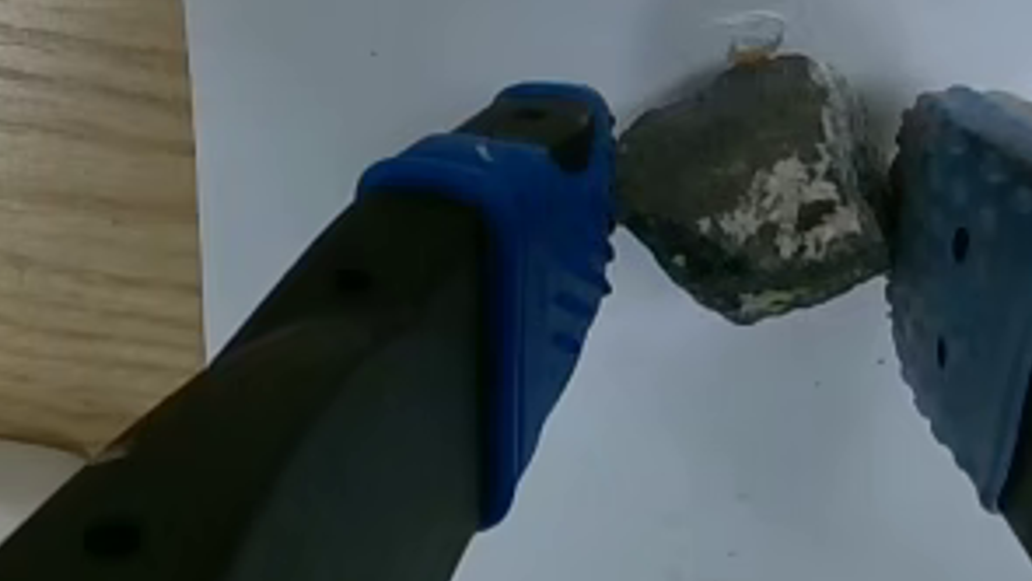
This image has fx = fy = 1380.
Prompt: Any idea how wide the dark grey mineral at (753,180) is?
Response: approximately 2.4 cm

